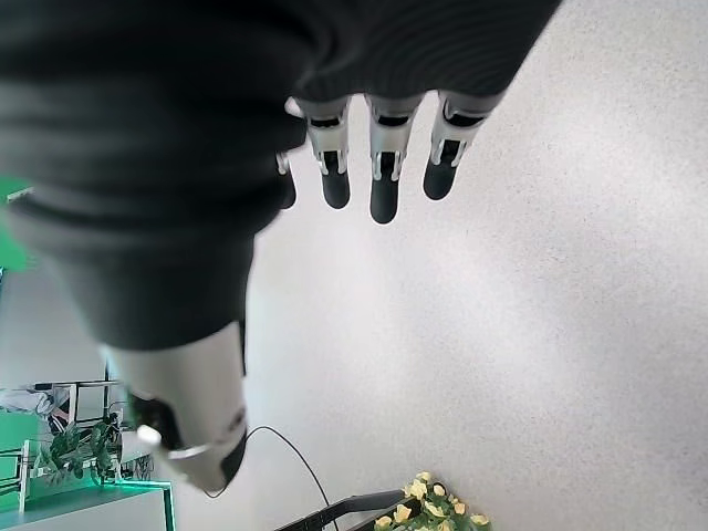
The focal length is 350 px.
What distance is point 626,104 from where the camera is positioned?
0.538m

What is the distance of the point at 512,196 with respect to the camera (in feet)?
2.155

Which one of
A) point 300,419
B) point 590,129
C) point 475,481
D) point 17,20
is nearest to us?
point 17,20

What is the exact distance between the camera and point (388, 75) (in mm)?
78

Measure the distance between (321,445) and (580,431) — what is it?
678 mm

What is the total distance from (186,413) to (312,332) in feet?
3.385

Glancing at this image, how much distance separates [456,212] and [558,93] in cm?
26.1

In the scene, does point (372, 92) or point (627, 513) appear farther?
point (627, 513)

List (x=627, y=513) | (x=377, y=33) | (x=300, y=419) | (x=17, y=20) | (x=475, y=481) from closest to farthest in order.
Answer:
1. (x=17, y=20)
2. (x=377, y=33)
3. (x=627, y=513)
4. (x=475, y=481)
5. (x=300, y=419)

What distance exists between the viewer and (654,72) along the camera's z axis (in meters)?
0.513

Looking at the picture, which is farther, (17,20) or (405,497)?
(405,497)

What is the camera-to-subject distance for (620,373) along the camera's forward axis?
52.3cm

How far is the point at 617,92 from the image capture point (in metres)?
0.547

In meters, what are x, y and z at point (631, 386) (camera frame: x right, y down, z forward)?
(0.429, 0.152, 0.512)

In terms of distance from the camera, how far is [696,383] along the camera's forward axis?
46.1 cm

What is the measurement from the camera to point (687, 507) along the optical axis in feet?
1.481

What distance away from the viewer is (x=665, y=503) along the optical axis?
0.469 metres

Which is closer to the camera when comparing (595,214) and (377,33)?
(377,33)

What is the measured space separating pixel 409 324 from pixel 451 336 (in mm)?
110

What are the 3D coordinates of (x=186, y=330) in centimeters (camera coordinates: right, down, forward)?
(-2.8, 0.9, 6.5)

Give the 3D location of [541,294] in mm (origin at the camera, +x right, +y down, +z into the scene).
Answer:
(355, 21, 610)

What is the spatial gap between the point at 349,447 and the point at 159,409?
3.144 feet

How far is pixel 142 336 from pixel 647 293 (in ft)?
2.159
